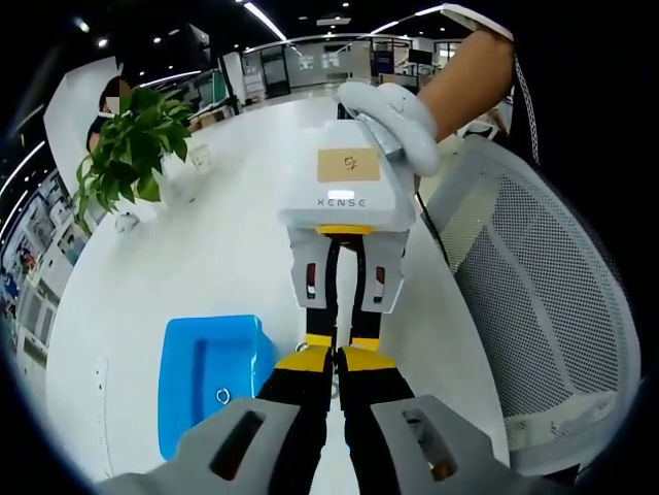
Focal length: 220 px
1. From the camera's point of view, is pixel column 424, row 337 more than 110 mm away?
yes
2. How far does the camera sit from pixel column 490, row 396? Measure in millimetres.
144 mm
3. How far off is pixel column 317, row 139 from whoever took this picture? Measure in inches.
3.4 in
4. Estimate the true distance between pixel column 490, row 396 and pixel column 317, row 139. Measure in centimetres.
27.3 cm
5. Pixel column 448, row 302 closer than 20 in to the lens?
yes
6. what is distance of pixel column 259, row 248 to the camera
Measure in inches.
12.6 in
